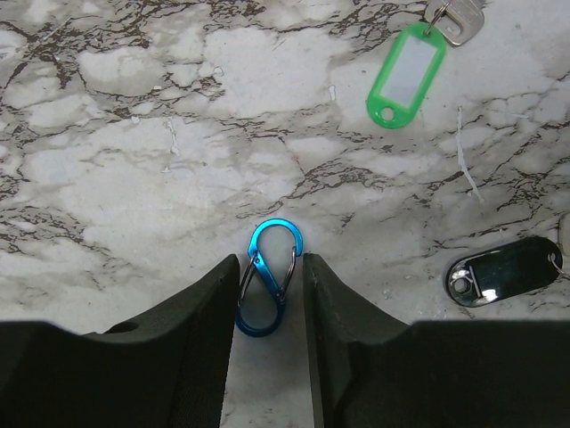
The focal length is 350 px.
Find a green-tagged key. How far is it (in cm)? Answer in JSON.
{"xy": [416, 55], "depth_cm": 15.4}
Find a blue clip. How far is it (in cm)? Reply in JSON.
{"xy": [258, 265], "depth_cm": 15.1}
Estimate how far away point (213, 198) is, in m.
0.155
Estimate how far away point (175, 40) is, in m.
0.158
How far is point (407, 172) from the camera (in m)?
0.153
